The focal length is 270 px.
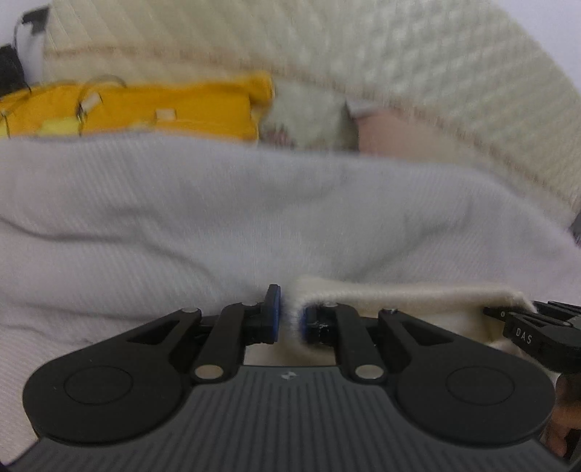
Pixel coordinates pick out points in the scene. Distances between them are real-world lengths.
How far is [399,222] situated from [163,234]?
168 mm

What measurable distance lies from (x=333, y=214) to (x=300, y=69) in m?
0.354

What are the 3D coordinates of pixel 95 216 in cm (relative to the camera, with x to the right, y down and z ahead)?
(-13.4, -0.9, 15.4)

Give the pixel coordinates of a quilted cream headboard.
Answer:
[418,55]

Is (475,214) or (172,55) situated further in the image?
(172,55)

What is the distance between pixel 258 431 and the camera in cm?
4.2

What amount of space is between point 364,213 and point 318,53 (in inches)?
14.25

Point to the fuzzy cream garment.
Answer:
(399, 301)

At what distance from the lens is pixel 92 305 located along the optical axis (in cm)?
13.3

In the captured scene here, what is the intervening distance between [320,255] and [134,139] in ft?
0.503

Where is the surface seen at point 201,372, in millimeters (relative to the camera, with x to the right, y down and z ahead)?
(-22, 36, 59)

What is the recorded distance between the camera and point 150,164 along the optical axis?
167 mm

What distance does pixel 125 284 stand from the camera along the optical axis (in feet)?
0.474

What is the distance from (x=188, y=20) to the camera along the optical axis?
0.359 meters

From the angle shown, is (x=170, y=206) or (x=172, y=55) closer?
(x=170, y=206)

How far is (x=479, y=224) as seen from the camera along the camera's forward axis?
0.201 meters

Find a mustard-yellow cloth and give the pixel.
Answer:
[145,109]

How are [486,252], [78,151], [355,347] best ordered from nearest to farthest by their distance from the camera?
[355,347]
[78,151]
[486,252]

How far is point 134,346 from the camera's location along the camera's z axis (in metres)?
0.064

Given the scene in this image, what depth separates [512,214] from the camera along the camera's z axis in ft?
0.687
